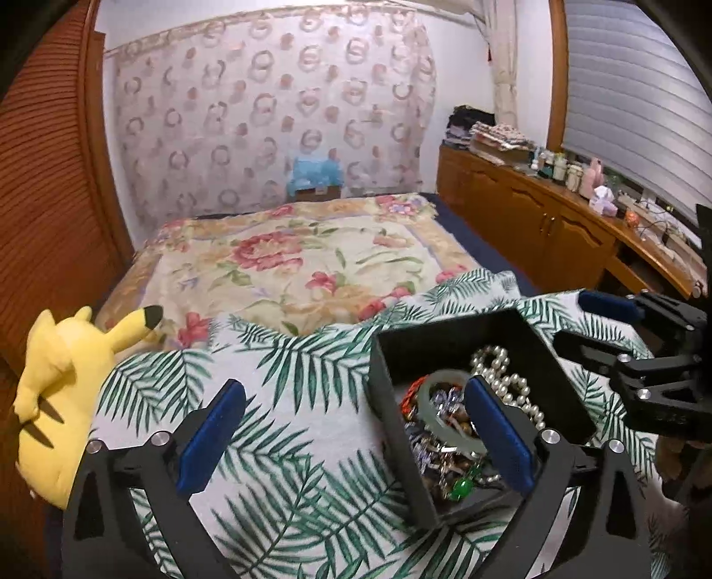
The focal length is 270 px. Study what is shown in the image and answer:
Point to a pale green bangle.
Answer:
(438, 412)

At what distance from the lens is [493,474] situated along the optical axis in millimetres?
138

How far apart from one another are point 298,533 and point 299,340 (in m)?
0.167

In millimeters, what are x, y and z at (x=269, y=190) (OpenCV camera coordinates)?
(-620, -808, 1785)

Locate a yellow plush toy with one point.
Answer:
[67, 379]

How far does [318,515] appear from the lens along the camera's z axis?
0.136 m

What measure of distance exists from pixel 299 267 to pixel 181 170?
1.446 meters

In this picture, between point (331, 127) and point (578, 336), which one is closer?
point (578, 336)

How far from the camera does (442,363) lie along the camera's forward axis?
0.211 m

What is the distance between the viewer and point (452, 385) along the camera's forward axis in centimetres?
17.8

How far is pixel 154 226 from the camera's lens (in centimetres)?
162.8

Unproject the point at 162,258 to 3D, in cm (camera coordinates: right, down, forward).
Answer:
(-74.2, -17.0, 85.0)

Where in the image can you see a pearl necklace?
(505,383)

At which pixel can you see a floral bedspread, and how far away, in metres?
[303,263], 0.879 metres

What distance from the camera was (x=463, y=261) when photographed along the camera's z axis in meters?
0.906

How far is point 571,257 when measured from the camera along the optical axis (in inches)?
39.53

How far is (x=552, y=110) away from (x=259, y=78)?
6.352 ft

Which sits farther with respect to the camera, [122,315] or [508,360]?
[122,315]

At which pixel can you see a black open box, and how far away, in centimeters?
(450, 332), 19.6 centimeters

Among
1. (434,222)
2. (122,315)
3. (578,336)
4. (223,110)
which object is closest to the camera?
(578,336)

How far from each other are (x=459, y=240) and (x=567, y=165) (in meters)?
1.035

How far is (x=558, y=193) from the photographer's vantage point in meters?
1.014
